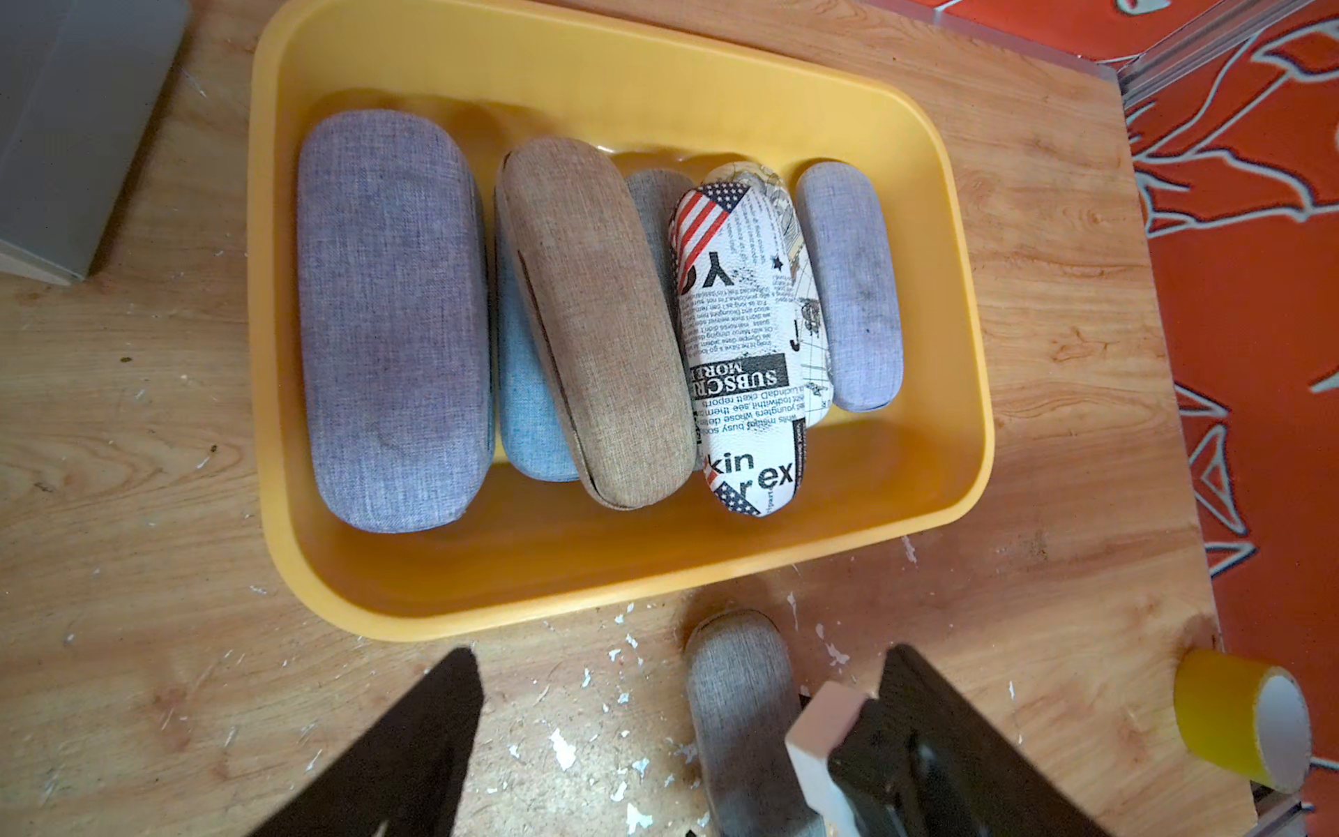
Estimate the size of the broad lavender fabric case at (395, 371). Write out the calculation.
Physical span ≈ 15.8 cm
Opposite edges: (385, 111), (402, 532)
Apparent span = √((402 - 385)² + (532 - 111)²) = 421 px
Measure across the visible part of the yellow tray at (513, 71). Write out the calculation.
Physical span ≈ 35.8 cm
Opposite edges: (250, 325), (972, 287)
Apparent span = √((972 - 250)² + (325 - 287)²) = 723 px
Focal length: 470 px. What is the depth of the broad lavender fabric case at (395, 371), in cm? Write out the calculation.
Depth = focal length · physical span / apparent span = 470 · 15.8 / 421 = 17.6 cm
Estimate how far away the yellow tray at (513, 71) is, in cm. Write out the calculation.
Depth = focal length · physical span / apparent span = 470 · 35.8 / 723 = 23.3 cm
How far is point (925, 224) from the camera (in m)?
0.31
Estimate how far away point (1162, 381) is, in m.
0.47
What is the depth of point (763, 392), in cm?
23.2
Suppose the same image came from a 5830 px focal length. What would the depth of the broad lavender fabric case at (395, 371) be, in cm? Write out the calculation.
Depth = focal length · physical span / apparent span = 5830 · 15.8 / 421 = 218.8 cm
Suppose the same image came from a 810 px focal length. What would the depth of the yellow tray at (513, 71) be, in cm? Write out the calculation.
Depth = focal length · physical span / apparent span = 810 · 35.8 / 723 = 40.1 cm
